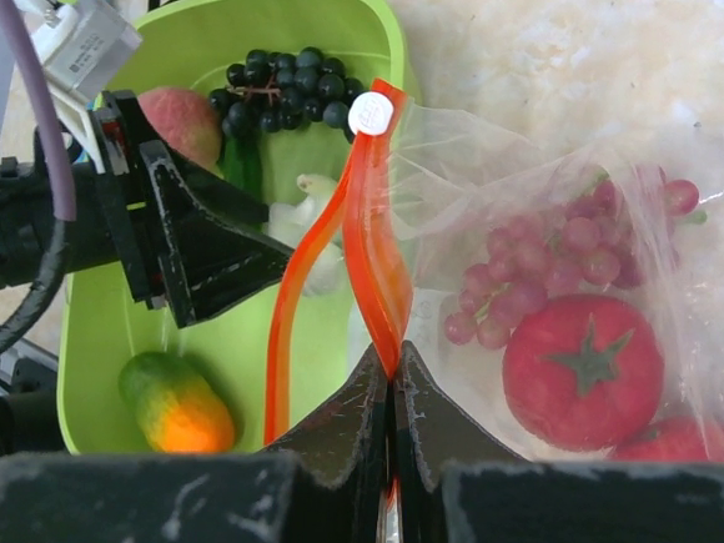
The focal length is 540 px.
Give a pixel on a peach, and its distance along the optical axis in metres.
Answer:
(181,120), 0.418 metres

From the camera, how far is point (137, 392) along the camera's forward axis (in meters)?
0.428

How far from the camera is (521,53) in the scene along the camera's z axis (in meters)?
0.343

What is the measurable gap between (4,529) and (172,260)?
261 mm

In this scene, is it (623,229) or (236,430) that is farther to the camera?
(236,430)

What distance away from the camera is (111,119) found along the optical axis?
0.865 ft

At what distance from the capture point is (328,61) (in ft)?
1.247

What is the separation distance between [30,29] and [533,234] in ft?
0.860

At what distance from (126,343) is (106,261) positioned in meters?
0.197

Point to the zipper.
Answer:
(375, 241)

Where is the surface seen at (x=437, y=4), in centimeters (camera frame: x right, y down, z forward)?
(5.4, -18.9, 37.8)

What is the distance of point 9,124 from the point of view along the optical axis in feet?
2.183

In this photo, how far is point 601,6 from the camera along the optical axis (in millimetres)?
318

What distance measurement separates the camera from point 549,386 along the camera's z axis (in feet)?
0.865

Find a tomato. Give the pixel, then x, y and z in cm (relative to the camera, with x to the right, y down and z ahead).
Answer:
[583,372], at (11.0, 5.0, 25.9)

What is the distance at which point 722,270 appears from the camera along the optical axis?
0.274m

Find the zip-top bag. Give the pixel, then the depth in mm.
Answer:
(702,260), 278 mm

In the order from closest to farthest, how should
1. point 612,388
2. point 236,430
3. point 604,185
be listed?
1. point 612,388
2. point 604,185
3. point 236,430

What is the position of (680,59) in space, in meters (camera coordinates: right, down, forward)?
(0.182, -0.121, 0.292)

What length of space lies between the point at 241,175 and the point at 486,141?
0.195 metres

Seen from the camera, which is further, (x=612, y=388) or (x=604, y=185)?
(x=604, y=185)
